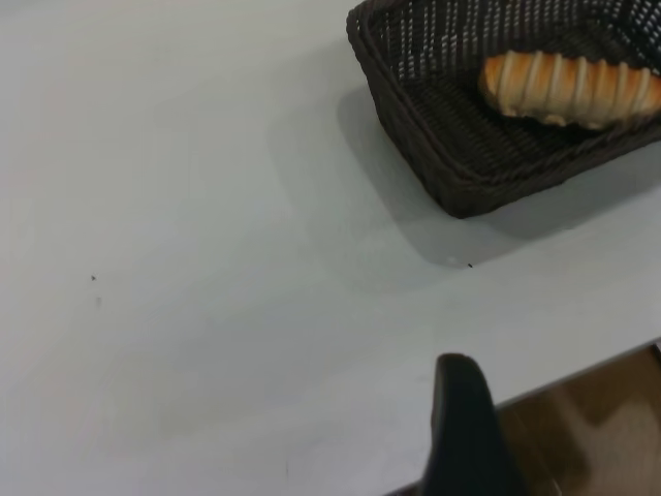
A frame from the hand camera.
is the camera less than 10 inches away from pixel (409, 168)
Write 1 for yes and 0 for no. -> 0
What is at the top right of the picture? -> A dark woven basket with a pastry inside.
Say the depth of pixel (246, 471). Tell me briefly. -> The scene depth at pixel (246, 471) is 16.3 inches.
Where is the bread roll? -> The bread roll is in the dark woven basket.
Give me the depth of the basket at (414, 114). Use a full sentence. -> As far as I can tell, the basket at (414, 114) is 16.6 inches from the camera.
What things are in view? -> A dark basket, a bread roll, a white table and a dark gripper finger.
